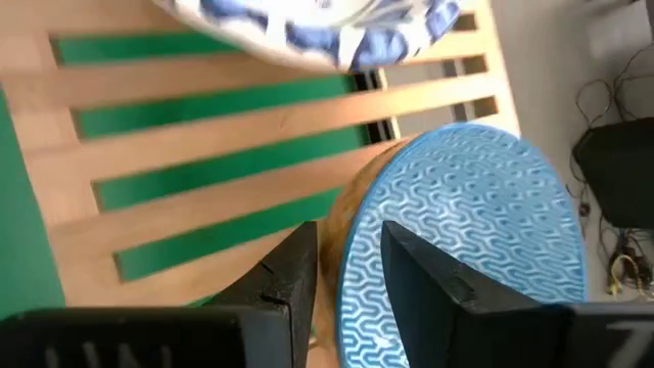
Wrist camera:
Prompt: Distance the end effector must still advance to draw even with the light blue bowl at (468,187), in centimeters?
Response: 4.5 centimeters.

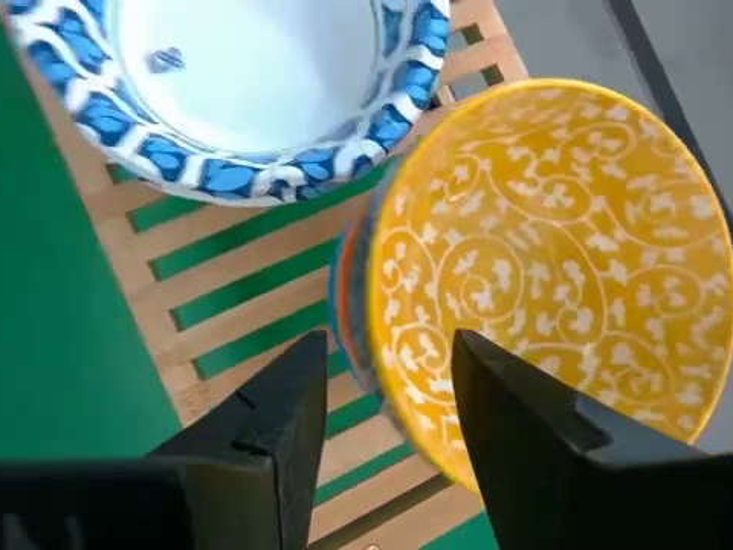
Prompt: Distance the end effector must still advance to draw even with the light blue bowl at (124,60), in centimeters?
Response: 15.8 centimeters.

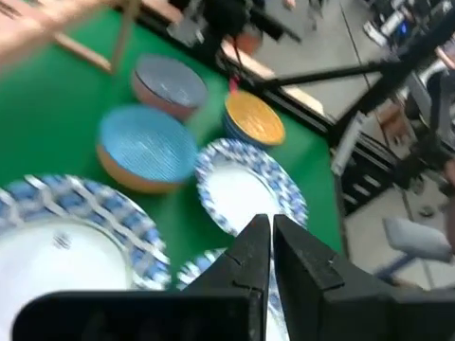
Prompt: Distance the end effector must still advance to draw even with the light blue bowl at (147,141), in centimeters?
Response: 30.3 centimeters.

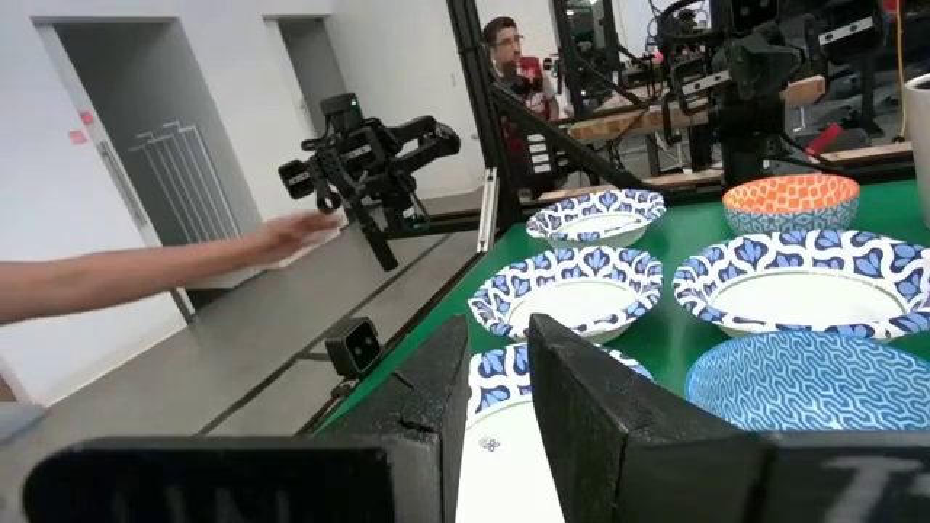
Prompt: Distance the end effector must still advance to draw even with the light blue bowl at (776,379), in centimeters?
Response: 12.6 centimeters.

